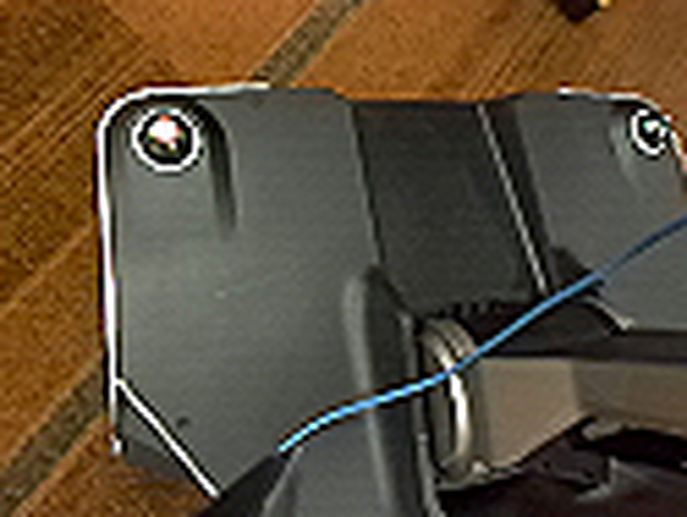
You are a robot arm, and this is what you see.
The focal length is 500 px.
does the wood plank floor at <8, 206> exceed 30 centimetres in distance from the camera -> Yes
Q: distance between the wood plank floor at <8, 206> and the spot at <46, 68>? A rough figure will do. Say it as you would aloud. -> Twenty centimetres
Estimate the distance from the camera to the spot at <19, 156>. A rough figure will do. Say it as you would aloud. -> Sixty-eight centimetres
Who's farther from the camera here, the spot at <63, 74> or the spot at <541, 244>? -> The spot at <63, 74>
